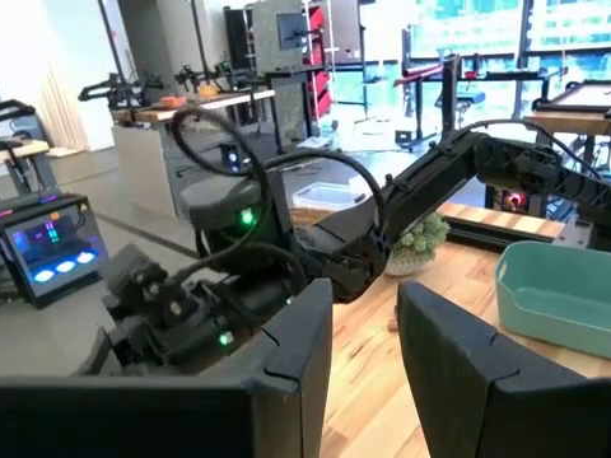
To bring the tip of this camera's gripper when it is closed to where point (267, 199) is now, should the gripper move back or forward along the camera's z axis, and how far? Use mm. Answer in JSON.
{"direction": "forward", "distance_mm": 191}

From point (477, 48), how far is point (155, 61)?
11.956 ft

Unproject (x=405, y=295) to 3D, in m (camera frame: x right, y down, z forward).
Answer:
(0.024, 0.016, 0.097)

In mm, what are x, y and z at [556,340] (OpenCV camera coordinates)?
(319, 141, 502)

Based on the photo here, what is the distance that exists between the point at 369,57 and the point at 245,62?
4.978ft

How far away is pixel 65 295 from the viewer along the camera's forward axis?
255.3 cm

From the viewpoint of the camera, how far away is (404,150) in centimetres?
456.0

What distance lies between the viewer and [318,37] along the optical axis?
4677 mm

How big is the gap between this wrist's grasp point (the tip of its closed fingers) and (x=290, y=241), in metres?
0.23

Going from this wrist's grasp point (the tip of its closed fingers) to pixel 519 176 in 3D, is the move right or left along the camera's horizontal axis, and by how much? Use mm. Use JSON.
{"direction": "right", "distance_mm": 213}

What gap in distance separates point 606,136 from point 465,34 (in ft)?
11.01

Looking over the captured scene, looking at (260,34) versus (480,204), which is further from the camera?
(260,34)

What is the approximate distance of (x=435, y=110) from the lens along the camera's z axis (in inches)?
191.38

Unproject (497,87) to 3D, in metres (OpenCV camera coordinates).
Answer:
(2.152, -1.593, 4.511)

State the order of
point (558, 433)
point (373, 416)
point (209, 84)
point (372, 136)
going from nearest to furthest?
point (558, 433) → point (373, 416) → point (209, 84) → point (372, 136)

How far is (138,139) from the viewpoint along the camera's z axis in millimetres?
3479

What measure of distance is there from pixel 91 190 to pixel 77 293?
87.77 inches

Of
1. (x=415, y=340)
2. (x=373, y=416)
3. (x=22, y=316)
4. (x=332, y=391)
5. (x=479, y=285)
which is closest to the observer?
(x=415, y=340)

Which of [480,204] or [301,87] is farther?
[301,87]

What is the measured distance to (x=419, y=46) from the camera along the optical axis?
15.548 ft

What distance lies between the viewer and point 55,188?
108.42 inches

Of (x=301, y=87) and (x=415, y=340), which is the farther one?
(x=301, y=87)

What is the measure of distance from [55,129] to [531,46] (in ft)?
17.73

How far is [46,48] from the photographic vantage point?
4.64 meters

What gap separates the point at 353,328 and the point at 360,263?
26.8 cm

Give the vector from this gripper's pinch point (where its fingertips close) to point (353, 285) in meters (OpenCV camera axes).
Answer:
(0.025, 0.028, 0.240)

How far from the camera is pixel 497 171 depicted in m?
0.42
